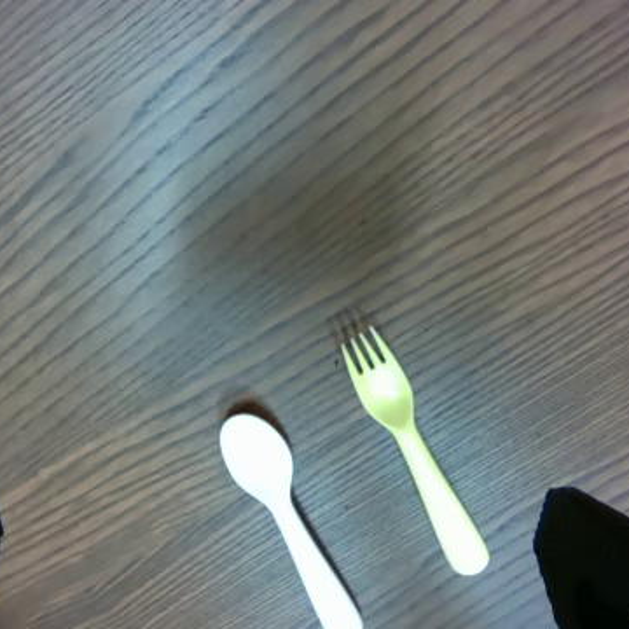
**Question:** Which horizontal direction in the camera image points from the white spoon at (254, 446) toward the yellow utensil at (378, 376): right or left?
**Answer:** right

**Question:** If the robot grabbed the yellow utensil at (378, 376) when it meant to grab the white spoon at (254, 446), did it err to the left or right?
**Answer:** right

